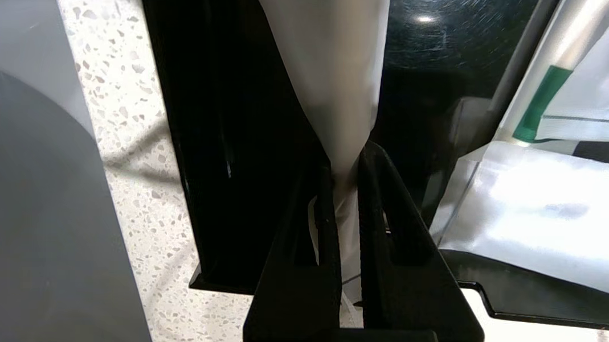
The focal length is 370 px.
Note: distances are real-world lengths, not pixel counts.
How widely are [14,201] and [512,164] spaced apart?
1.155 metres

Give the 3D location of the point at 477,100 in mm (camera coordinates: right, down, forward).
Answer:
(69, -28, 146)

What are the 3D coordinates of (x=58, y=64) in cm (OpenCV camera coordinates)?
(-27.1, -11.8, 41.3)

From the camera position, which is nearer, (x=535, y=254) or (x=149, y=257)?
(x=535, y=254)

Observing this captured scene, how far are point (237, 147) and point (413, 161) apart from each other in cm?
8.0

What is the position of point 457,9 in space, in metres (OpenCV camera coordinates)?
(0.054, -0.057, 0.130)

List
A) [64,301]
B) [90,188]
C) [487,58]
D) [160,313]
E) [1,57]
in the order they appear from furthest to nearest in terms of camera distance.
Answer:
[64,301] → [90,188] → [1,57] → [160,313] → [487,58]

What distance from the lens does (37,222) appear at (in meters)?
0.984

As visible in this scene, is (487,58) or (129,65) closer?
(487,58)

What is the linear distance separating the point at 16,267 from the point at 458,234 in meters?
1.264

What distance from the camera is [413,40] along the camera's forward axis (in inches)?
5.42

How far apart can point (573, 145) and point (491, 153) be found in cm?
3.0

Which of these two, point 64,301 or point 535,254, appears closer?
point 535,254

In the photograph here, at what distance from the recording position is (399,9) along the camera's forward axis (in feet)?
0.435

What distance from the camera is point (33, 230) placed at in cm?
99.6

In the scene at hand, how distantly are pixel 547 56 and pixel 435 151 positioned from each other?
5.6 centimetres

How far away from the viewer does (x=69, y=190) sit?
3.064ft

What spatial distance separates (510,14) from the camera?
0.128 meters

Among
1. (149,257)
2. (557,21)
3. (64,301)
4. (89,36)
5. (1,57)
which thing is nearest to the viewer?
(557,21)

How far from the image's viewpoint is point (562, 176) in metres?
0.132

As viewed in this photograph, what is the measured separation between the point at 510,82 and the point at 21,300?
4.485 feet

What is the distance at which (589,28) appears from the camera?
110 mm

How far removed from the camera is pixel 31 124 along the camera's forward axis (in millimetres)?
842
